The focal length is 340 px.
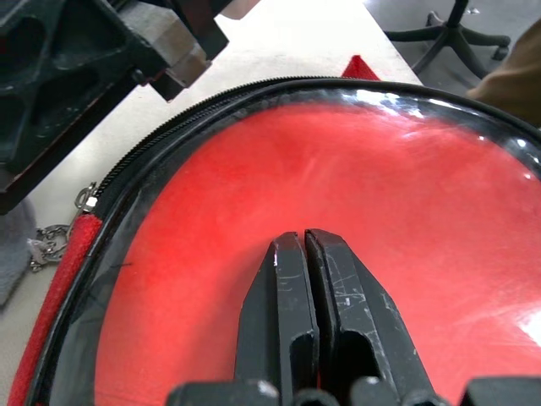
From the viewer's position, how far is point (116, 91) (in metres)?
0.074

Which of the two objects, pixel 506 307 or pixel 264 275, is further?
pixel 506 307

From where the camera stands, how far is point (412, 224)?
0.114m

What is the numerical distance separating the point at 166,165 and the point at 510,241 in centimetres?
12.0

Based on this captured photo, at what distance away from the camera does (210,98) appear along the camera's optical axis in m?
0.129

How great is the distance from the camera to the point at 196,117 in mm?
124

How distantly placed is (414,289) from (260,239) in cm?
5.0

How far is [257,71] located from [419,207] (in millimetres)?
103

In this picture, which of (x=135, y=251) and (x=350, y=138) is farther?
(x=350, y=138)

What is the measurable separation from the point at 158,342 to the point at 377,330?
2.22 inches

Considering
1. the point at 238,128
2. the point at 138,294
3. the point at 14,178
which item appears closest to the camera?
the point at 14,178

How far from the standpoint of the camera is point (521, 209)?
0.119 meters

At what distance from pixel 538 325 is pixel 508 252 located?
2.4 cm

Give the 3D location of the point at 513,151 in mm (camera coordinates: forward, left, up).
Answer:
(131, -97, 21)

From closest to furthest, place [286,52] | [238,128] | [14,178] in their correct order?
[14,178]
[238,128]
[286,52]

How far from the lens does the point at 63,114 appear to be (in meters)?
0.071

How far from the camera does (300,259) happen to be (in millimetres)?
79

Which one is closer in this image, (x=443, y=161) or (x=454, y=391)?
(x=454, y=391)

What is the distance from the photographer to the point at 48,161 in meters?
0.077

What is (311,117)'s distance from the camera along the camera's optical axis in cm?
13.3

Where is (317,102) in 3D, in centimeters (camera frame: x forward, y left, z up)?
(13.7, -1.9, 4.2)

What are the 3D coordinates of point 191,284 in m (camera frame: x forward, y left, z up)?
(0.094, 0.022, -0.023)

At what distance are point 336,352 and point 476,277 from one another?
68 millimetres
